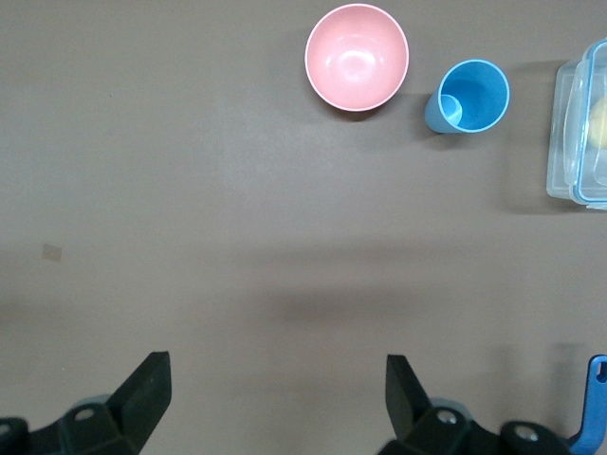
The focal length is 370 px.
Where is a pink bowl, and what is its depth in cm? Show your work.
Position in the image: (357, 49)
Edges: (304, 57), (408, 57)
Size in pixels = 408 - 304 = 104 px
Real size ≈ 13.8 cm
Depth = focal length * real size / size in pixels = 370 * 13.8 / 104 = 49.1 cm
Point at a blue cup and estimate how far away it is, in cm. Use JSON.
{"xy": [470, 99], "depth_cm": 50.5}
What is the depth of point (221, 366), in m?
0.589
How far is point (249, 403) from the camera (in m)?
0.596
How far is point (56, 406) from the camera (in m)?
0.605
